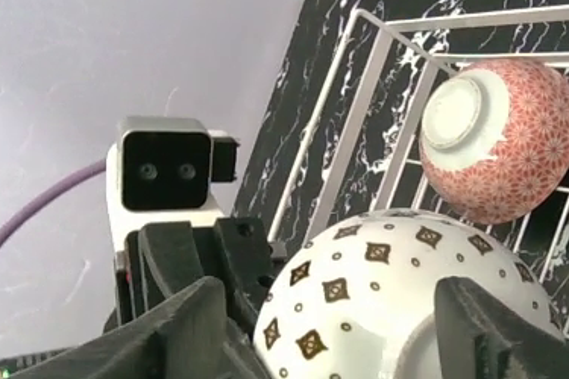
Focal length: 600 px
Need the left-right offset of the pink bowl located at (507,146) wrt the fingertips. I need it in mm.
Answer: From here, 97 mm right.
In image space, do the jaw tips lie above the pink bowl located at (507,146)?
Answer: No.
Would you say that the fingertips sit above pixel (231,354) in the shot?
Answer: Yes.
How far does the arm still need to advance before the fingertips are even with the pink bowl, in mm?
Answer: Still 178 mm.
